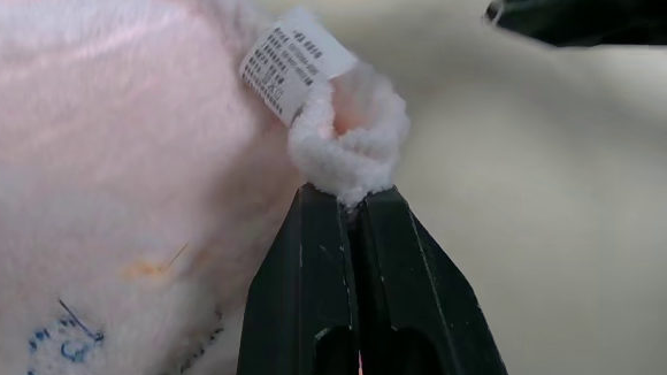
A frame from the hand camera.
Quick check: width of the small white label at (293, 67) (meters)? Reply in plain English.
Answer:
The true width of the small white label at (293, 67) is 0.023 m.
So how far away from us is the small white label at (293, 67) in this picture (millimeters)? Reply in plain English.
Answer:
Relative to the camera, the small white label at (293, 67) sits at a depth of 108 mm.
